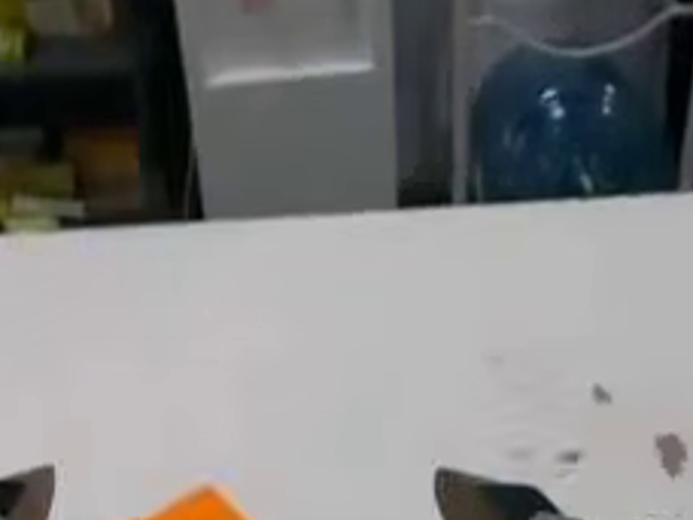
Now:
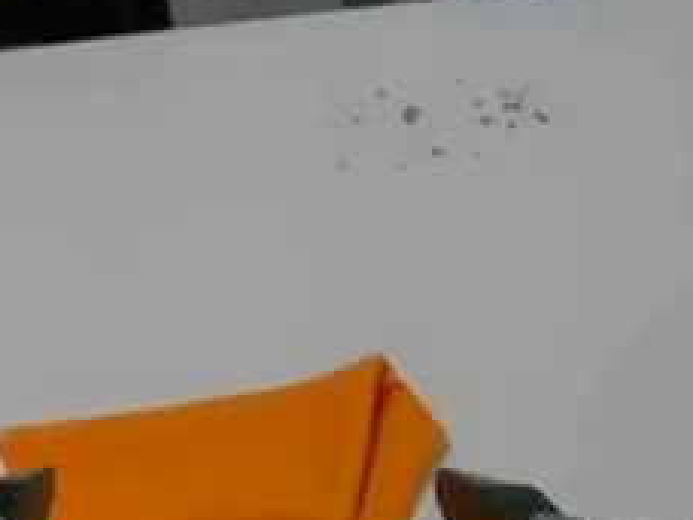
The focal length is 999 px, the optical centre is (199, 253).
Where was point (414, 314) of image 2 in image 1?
out of view
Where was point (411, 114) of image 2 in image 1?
[678, 468]
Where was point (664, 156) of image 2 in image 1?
out of view
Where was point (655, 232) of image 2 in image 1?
out of view
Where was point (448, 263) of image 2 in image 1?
out of view
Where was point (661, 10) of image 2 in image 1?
out of view
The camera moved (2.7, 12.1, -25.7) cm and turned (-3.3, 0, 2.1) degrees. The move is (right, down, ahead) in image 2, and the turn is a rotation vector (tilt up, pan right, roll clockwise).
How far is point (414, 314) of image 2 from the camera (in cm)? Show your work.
Same point in image 1: out of view, so can't triangulate
Depth by eye: about 42.5 cm
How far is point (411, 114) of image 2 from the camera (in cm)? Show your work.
Same point in image 1: (678, 468)
Lens distortion: small
Corrected for the turn = (678, 468) rotated by (3.3, 0, -2.1) degrees = (680, 391)
Disparity in y = 391 - 114 = 277 px
Pixels from centre = 391 - 253 = 138 px
Depth = (focal length * move down - pixels from centre * move ahead) / disparity = (999 * 12.1 - 138 * (-25.7)) / 277 = (12087.9 - (-3546.6)) / 277 = 15634.5 / 277 = 56.4 cm
